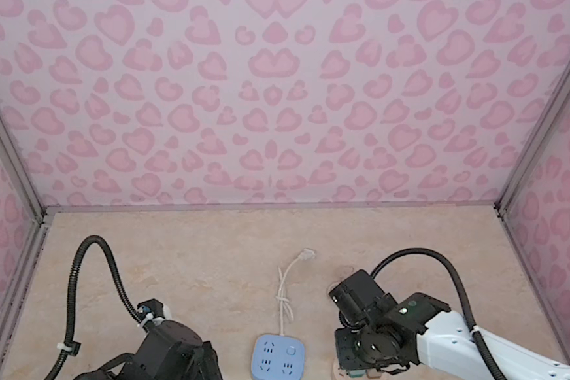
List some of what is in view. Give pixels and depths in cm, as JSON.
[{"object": "blue square power strip", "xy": [280, 360], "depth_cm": 93.5}]
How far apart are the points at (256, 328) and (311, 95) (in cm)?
50.5
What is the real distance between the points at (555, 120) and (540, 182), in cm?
15.0
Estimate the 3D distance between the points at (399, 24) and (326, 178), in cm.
38.4
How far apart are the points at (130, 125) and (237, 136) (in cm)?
24.0
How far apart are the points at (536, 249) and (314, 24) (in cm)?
73.8
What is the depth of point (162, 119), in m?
1.071
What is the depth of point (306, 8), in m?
0.903
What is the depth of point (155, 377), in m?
0.564
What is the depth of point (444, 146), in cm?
113.3
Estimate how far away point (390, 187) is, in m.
1.230
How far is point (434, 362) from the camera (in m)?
0.567
